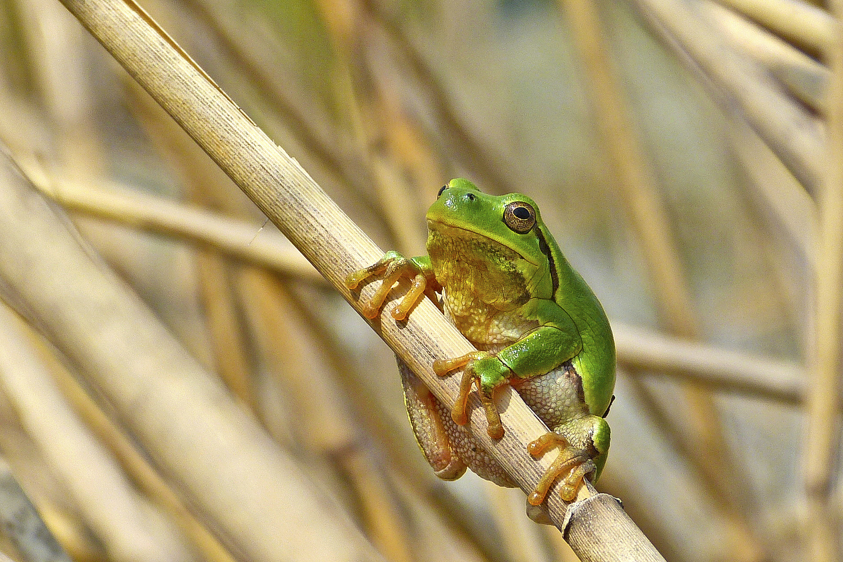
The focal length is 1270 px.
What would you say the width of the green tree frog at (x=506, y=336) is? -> around 2.6 cm
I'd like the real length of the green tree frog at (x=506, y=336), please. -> around 4.2 cm
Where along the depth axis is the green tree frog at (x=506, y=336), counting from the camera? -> around 16.2 cm
